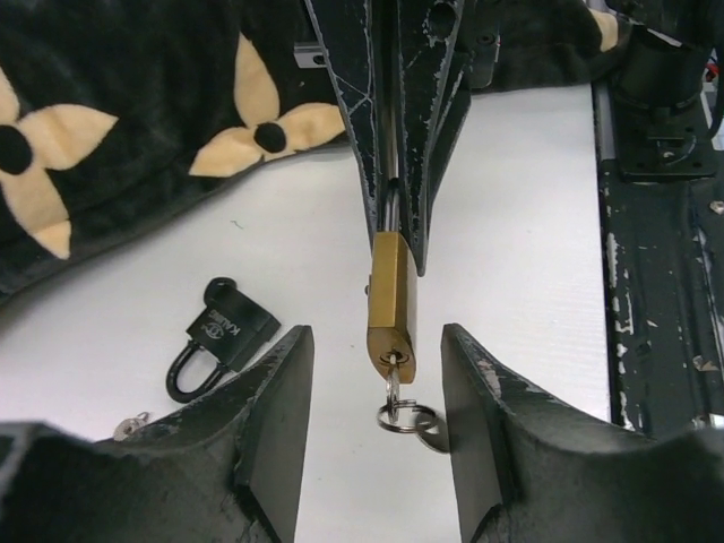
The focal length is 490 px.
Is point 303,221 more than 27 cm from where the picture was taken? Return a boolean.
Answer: True
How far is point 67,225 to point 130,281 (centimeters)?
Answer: 6.6 cm
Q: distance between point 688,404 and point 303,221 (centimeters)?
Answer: 31.4 cm
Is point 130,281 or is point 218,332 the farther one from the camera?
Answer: Point 130,281
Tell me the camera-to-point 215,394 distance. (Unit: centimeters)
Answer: 9.6 cm
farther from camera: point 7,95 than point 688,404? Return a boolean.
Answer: True
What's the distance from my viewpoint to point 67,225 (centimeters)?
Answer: 41.0 cm
